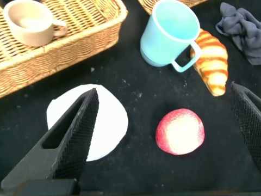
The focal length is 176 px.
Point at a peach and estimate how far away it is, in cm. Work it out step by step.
Pixel: (180, 131)
Opposite edges: (155, 131), (204, 131)
Size in the image = 204 − 155 = 49 px
Real size ≈ 7.2 cm
Depth = focal length × real size / size in the image = 176 × 7.2 / 49 = 25.9 cm
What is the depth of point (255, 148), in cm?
9.1
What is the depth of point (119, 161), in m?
0.255
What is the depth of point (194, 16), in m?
0.273
